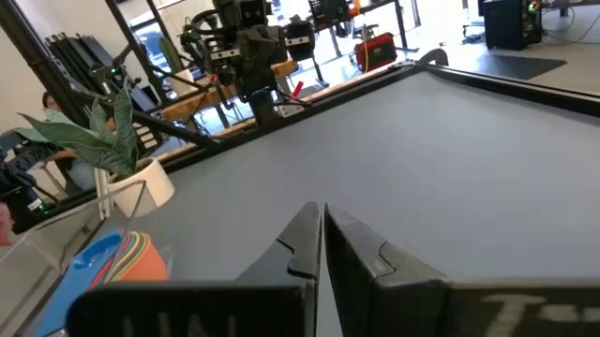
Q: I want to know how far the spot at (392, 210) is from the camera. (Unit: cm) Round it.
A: ~33 cm
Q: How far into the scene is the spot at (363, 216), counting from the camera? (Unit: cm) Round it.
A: ~34 cm
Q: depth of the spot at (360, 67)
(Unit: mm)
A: ~4282 mm
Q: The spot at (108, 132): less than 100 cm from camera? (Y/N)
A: Y
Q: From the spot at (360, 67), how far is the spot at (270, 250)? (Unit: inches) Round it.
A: ~179 in
